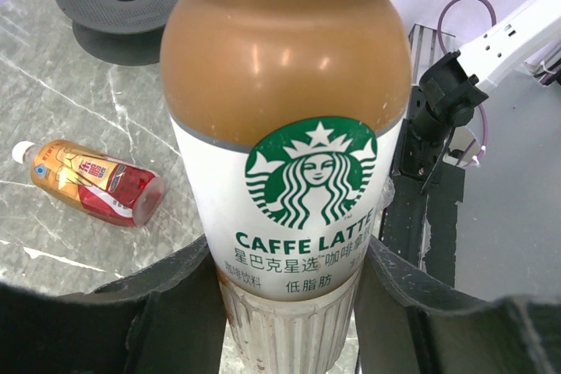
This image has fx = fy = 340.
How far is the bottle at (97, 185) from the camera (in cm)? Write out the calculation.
True size ~ 18.6 cm
Endpoints: (11, 154), (156, 206)
Apparent size = sqrt((156 - 11)**2 + (206 - 154)**2) = 154 px
Distance = focal length * true size / apparent size = 340 * 18.6 / 154 = 41.1 cm
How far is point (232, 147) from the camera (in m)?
0.06
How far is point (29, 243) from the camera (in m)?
0.41
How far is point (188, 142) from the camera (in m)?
0.07
